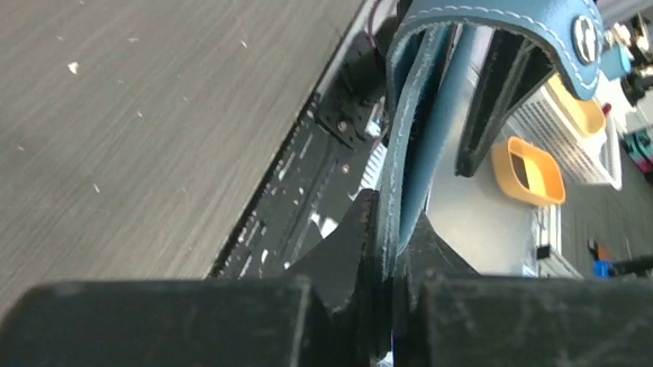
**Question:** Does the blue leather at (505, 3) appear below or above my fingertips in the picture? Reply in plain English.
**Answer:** The blue leather at (505, 3) appears above the fingertips in the picture.

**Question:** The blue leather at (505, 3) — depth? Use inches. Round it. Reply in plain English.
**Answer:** The blue leather at (505, 3) sits about 4 in away.

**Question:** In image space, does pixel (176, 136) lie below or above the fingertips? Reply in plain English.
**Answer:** Pixel (176, 136) appears above the fingertips in the photo.

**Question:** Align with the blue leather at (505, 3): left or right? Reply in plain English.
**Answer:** It's right for the blue leather at (505, 3).

